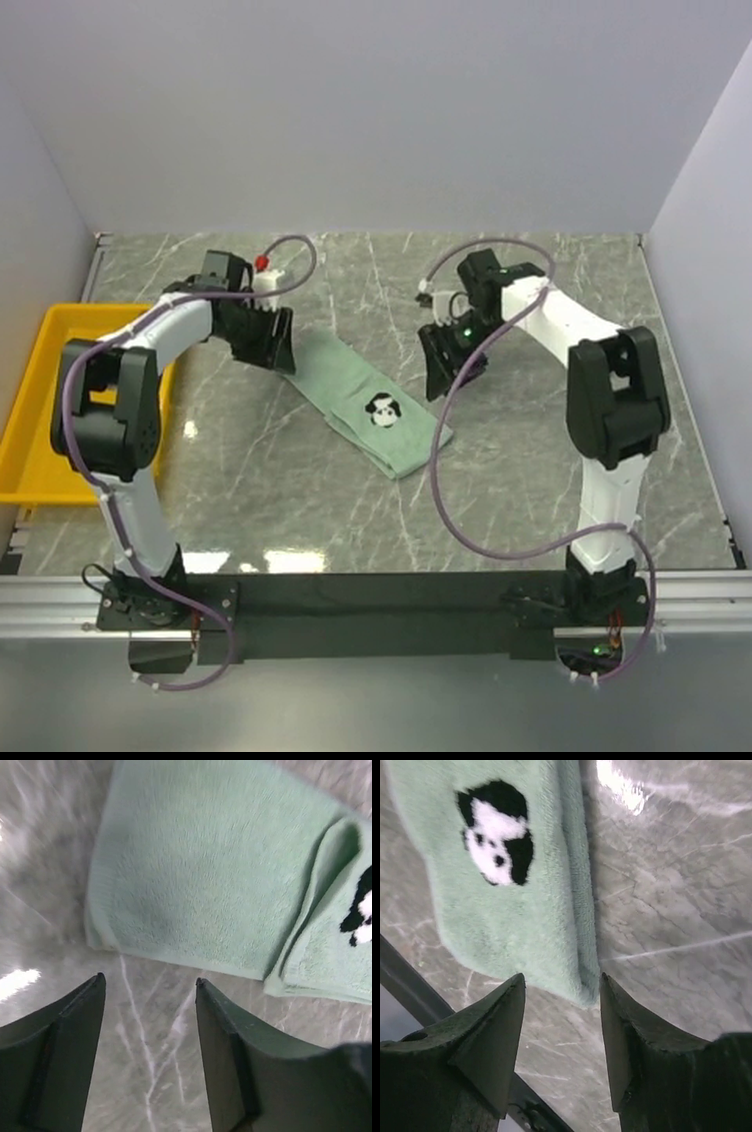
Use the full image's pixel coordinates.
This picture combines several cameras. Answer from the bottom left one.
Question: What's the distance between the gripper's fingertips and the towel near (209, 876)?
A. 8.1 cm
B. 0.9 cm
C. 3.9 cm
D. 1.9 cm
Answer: A

